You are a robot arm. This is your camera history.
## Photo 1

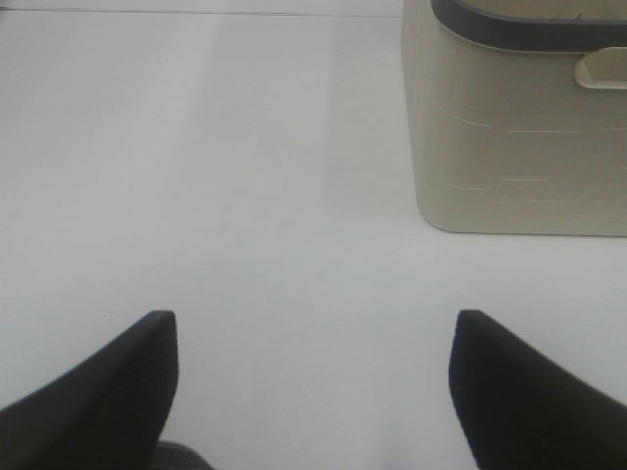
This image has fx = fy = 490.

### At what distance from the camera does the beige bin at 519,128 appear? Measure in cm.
33.7 centimetres

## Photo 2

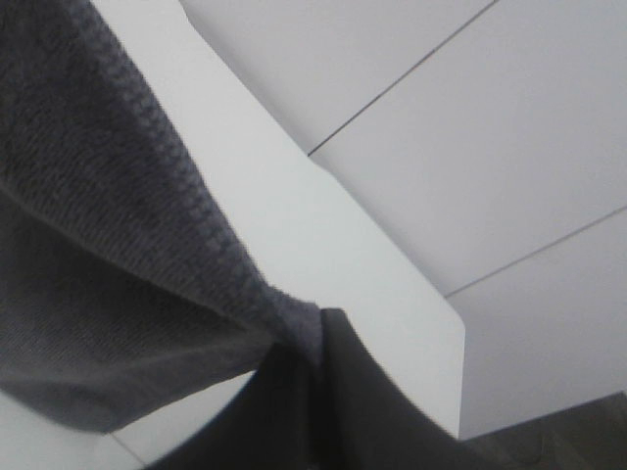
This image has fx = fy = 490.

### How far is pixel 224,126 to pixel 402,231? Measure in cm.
33.9 centimetres

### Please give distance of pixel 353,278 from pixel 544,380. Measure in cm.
45.1 centimetres

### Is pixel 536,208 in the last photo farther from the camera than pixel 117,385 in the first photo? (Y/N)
Y

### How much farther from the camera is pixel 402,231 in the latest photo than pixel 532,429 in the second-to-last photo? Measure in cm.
72.9 centimetres

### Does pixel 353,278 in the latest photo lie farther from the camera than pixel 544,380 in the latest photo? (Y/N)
N

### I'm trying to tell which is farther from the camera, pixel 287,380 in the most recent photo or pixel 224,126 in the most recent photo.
pixel 224,126 in the most recent photo

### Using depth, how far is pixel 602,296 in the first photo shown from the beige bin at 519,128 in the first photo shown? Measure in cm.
17.3 centimetres

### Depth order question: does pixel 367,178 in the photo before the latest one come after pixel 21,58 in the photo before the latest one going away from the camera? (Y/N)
N

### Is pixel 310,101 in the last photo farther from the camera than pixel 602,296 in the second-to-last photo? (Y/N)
Y

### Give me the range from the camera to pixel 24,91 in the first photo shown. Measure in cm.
58.7 centimetres

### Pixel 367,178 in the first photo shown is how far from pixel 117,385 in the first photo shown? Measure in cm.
42.2 centimetres

